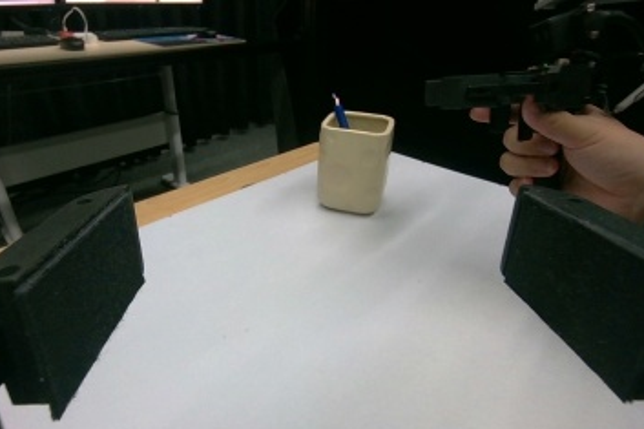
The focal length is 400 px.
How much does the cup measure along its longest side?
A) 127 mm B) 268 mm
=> A
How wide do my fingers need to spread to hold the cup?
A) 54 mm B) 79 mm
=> B
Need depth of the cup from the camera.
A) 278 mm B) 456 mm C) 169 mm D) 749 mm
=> B
